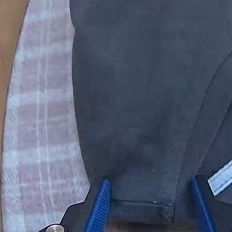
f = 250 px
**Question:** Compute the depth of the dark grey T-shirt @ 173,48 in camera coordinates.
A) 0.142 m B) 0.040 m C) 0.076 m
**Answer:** A)

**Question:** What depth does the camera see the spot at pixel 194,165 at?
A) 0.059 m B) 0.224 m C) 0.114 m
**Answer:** C)

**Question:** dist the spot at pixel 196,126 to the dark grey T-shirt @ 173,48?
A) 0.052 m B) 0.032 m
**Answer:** A)

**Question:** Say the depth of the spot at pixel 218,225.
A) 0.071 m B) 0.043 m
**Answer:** A)

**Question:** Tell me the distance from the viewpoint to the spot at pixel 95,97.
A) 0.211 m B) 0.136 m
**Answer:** B)

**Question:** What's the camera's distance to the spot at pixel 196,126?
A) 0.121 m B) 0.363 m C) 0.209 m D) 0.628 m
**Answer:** A)

